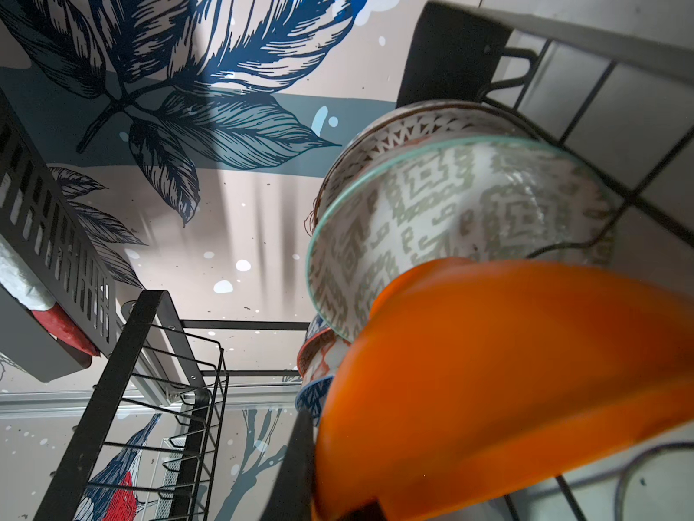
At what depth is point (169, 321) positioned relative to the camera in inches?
9.98

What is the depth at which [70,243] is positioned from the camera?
26.0 centimetres

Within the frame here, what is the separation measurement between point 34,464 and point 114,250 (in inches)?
21.07

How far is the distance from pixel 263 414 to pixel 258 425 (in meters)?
0.02

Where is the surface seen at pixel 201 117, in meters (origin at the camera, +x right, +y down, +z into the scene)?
(-0.150, -0.137, 0.286)

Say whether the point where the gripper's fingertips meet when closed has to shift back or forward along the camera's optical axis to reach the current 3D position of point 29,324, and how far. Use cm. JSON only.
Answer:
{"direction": "forward", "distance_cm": 12.1}

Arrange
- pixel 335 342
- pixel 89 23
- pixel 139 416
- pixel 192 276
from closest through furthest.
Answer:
1. pixel 335 342
2. pixel 89 23
3. pixel 192 276
4. pixel 139 416

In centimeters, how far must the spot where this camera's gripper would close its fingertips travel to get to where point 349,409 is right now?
3.0

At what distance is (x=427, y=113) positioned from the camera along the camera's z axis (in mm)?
116

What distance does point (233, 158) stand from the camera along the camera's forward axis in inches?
12.60

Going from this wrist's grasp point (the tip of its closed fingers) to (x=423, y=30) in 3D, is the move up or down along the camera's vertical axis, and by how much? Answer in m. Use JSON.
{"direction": "up", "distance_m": 0.153}

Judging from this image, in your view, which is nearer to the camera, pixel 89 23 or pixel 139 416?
pixel 89 23

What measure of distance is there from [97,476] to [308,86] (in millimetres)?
792

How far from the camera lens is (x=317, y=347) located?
0.21 meters

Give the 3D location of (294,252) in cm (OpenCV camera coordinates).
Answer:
(-7.9, -1.2, 42.6)

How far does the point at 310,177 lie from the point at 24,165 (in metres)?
0.25

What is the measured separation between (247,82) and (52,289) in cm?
23.4

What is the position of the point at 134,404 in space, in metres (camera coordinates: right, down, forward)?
(-0.492, 0.312, 0.637)

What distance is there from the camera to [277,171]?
13.27 inches

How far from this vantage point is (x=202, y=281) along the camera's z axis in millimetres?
448

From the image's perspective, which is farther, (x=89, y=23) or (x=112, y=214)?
(x=112, y=214)

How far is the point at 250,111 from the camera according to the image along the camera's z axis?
0.947 ft

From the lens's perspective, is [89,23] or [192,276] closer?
[89,23]

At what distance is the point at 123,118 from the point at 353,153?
0.29 m

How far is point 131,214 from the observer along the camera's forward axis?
0.35 meters

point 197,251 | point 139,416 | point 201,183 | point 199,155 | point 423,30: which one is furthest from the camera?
point 139,416

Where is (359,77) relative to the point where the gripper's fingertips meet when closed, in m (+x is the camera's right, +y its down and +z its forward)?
(0.020, -0.213, 0.184)
